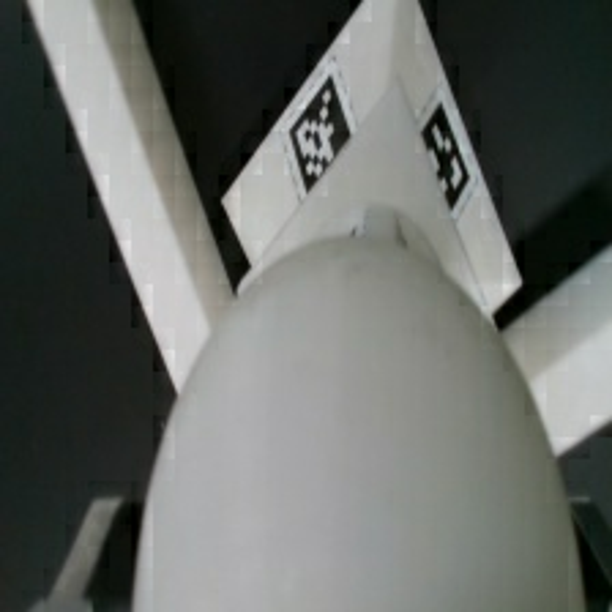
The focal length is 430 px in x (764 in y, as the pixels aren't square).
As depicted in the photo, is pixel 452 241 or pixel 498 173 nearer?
pixel 452 241

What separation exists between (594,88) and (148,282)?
0.572ft

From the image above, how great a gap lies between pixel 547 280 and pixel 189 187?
0.148 metres

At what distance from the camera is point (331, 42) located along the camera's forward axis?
170mm

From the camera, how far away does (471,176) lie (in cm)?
17.4

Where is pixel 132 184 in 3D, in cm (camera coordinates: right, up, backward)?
(-6.5, 2.4, -15.8)

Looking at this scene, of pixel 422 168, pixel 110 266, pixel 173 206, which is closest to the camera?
pixel 422 168

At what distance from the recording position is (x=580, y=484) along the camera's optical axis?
0.640ft

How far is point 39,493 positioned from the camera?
223mm

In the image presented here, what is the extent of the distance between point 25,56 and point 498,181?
198 mm

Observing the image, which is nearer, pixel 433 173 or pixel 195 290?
pixel 433 173

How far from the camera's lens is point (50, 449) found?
217 mm

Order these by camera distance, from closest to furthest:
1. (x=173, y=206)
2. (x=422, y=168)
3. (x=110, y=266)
(x=422, y=168) < (x=173, y=206) < (x=110, y=266)

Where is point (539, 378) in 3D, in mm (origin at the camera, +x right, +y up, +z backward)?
(86, -16, -163)

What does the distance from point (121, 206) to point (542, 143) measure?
162 millimetres

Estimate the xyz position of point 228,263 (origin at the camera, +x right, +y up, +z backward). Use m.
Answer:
(-0.036, 0.009, -0.189)

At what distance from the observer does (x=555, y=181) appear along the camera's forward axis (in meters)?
0.172

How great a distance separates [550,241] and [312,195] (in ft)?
0.354

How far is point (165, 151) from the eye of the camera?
0.541 feet

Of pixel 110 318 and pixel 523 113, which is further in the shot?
pixel 110 318

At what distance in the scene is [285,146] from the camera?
17.8 cm

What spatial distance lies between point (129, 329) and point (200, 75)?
0.075 meters

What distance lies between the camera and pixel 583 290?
0.164m
